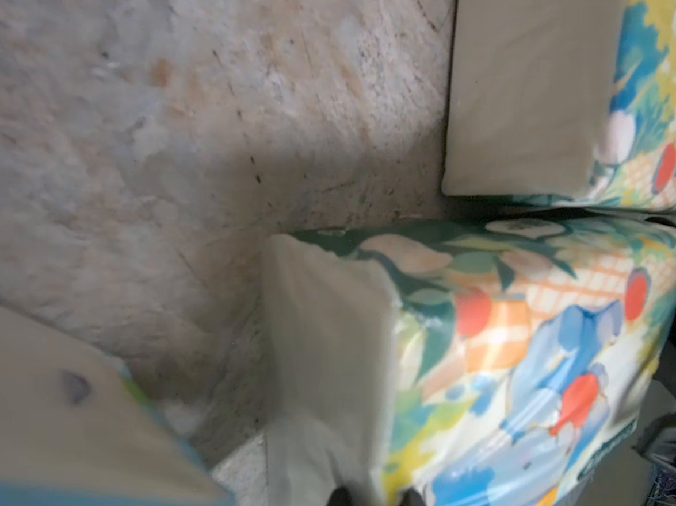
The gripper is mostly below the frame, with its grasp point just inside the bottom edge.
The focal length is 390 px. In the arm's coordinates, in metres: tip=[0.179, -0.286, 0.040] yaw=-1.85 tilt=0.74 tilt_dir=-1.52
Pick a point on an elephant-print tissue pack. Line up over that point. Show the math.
Elephant-print tissue pack: pixel (512, 362)
Going straight down, the gripper lands at: (297, 434)
Gap right in the picture: about 0.027 m
Gap up in the picture: about 0.033 m
Picture right, in the arm's axes = (cos(yaw), sin(yaw)) = (cos(-1.85), sin(-1.85)) = (-0.276, -0.961)
Picture up, in the arm's axes = (-sin(yaw), cos(yaw)) = (0.961, -0.276)
Move = gap right * picture right + gap up * picture up = 0.027 * (-0.276, -0.961) + 0.033 * (0.961, -0.276) = (0.024, -0.035) m
Goal = tip + move = (0.179, -0.286) + (0.024, -0.035) = (0.203, -0.321) m
Distance to move = sqrt(0.024^2 + (-0.035)^2) = 0.042 m
Lined up to begin with (within 0.02 m)? 0.042 >= 0.02, so no
